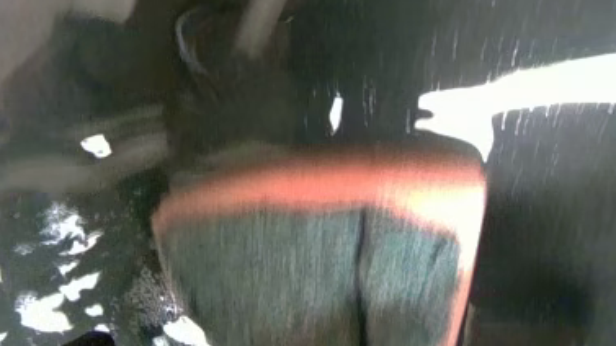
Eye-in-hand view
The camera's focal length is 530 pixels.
(1) need distance the spot at (x=562, y=227) to the spot at (x=234, y=41)
a. 22.7 cm b. 3.9 cm c. 12.6 cm d. 7.0 cm
Solution: d.
(2) From the camera, how far is the spot at (x=562, y=227)?
a. 9.6 cm b. 14.8 cm
Solution: a.
(3) At what distance from the camera does the spot at (x=523, y=7) appear?
a. 8.8 cm b. 4.3 cm
Solution: a.
(4) the depth at the spot at (x=209, y=28)?
a. 30.0 cm b. 9.4 cm c. 16.8 cm
Solution: b.
(5) What's the distance to the spot at (x=234, y=41) from the camera position?
a. 9.4 cm b. 43.2 cm c. 20.2 cm
Solution: a.
(6) Depth estimate for the spot at (x=388, y=157), please.
a. 3.8 cm b. 9.2 cm c. 5.9 cm
Solution: b.
(7) is the camera less than 4.7 cm away from the spot at (x=203, y=119)
a. No b. Yes
Solution: a.
(8) What's the camera's distance to the spot at (x=133, y=243)?
a. 2.9 cm b. 19.7 cm c. 5.5 cm d. 10.4 cm
Solution: d.
